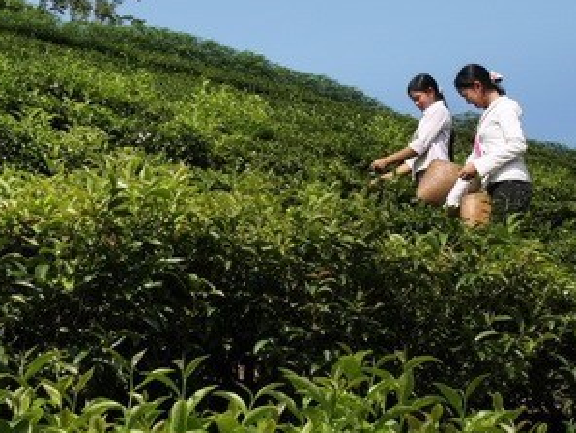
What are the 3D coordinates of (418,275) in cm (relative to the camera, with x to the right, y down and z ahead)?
(44, 20, 459)

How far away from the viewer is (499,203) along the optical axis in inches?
322

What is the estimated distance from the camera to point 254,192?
509 centimetres

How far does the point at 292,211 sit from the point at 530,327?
99cm

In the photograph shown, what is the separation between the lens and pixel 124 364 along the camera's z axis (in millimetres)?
3354

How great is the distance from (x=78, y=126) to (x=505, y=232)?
4.34 m

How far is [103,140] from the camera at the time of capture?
852 cm

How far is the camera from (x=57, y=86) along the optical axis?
10708 mm

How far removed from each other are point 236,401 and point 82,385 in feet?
1.23

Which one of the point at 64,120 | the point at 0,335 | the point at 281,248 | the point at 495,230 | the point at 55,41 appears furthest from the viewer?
the point at 55,41

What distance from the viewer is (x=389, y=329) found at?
4522mm

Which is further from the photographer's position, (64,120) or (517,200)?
(64,120)

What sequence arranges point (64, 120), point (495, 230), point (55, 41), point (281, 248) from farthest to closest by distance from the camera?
point (55, 41) → point (64, 120) → point (495, 230) → point (281, 248)

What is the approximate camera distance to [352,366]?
3322mm

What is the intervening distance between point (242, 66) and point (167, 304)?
1641cm

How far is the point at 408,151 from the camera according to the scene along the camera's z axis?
944cm

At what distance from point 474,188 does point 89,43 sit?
10553 millimetres

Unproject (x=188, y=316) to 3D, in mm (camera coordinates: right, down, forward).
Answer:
(-301, 301, 4061)

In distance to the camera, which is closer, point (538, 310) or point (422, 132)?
point (538, 310)

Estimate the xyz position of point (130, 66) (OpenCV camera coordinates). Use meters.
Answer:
(-1.86, -1.77, 15.79)

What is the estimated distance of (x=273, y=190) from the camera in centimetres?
748

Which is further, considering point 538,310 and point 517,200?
point 517,200

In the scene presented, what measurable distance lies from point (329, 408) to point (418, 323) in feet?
4.90
